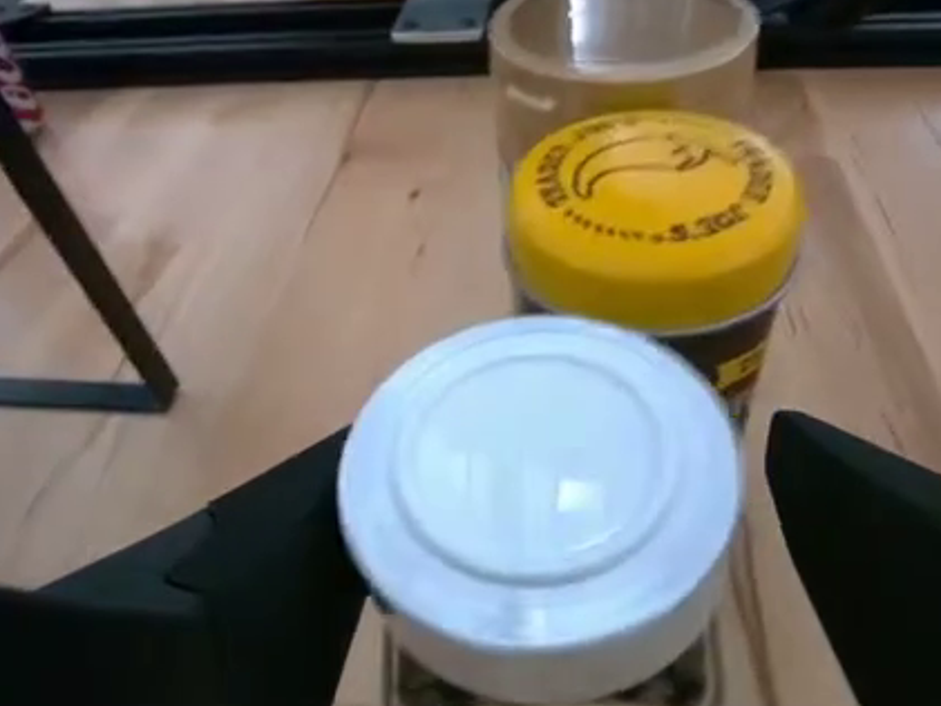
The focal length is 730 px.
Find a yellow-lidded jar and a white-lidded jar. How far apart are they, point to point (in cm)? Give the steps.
Yellow-lidded jar: pixel (656, 195), depth ~ 11.0 cm
White-lidded jar: pixel (542, 490), depth ~ 7.6 cm
Difference in the image plane ~ 4.1 cm
Depth difference = 11.0 - 7.6 = 3.4 cm
Total distance = sqrt(difference in the image plane**2 + depth difference**2) = sqrt(4.1**2 + 3.4**2) = 5.3 cm
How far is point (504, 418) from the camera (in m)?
0.082
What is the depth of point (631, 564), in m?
0.070
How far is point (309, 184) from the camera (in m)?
0.325
